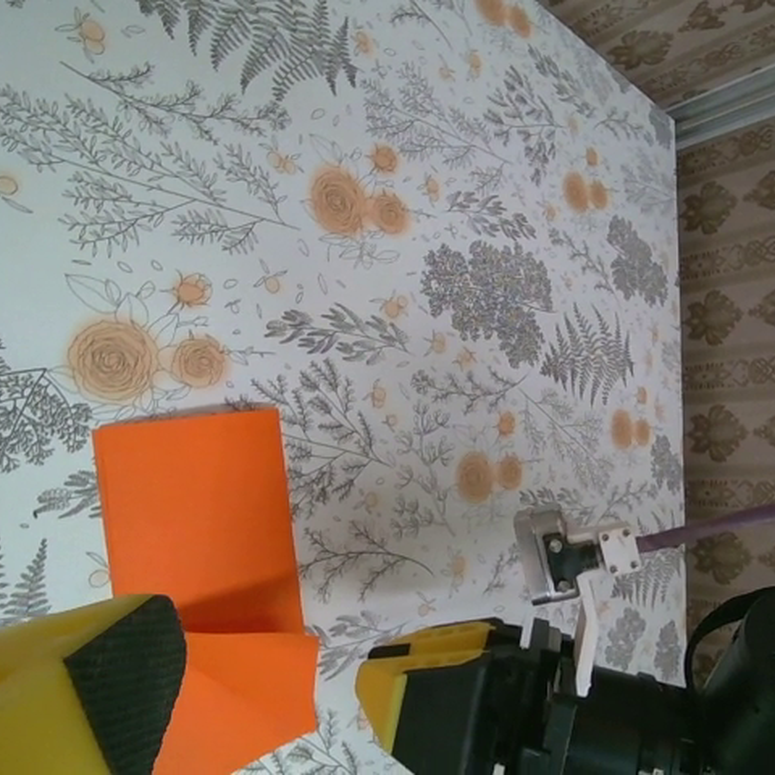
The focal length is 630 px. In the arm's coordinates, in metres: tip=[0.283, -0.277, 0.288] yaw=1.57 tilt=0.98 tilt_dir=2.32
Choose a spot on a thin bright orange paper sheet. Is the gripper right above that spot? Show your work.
Thin bright orange paper sheet: pixel (196, 507)
Where the gripper would land: (32, 532)
Error right in the picture ≈ 0.072 m
Error up in the picture ≈ 0.008 m
Picture right, in the arm's axes = (cos(yaw), sin(yaw)) = (cos(1.57), sin(1.57)) = (0.001, 1.000)
Picture up, in the arm's axes = (-sin(yaw), cos(yaw)) = (-1.000, 0.001)
Move = error right × picture right + error up × picture up = 0.072 × (0.001, 1.000) + 0.008 × (-1.000, 0.001) = (-0.008, 0.072) m
Target = tip + move = (0.283, -0.277) + (-0.008, 0.072) = (0.275, -0.205) m
Length of the move = √((-0.008)² + 0.072²) = 0.072 m
Lined up (within 0.02 m)? 0.072 ≥ 0.02, so no
